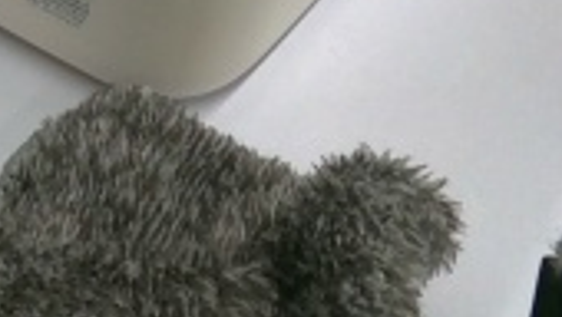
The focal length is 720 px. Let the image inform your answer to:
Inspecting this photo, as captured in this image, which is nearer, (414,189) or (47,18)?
(414,189)

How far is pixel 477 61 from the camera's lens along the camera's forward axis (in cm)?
25.3

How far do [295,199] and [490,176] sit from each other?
88mm

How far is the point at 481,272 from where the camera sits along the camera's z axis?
7.85 inches

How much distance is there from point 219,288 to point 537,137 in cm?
12.9

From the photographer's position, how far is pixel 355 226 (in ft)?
0.454

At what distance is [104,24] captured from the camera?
186mm

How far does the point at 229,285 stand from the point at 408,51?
0.419 feet

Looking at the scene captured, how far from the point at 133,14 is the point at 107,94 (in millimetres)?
21

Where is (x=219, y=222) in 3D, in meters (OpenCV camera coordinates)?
(-0.015, 0.015, 0.169)

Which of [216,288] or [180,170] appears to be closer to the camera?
[216,288]

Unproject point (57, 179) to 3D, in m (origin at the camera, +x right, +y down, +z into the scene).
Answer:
(-0.054, 0.005, 0.170)

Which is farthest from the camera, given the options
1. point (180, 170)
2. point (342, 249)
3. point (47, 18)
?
point (47, 18)

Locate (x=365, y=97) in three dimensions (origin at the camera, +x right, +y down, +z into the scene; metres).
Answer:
(0.025, -0.018, 0.232)

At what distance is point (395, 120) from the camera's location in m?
0.229

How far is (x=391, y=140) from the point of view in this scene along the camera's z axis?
22.3 cm

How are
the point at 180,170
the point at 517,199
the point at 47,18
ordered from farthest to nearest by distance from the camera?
the point at 517,199
the point at 47,18
the point at 180,170

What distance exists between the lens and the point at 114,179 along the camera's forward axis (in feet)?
0.550

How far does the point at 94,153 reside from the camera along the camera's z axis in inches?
6.72

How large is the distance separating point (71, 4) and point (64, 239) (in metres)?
0.063

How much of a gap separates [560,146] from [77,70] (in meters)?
0.148

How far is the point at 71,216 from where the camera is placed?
16.6cm

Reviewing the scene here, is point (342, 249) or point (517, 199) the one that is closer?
point (342, 249)
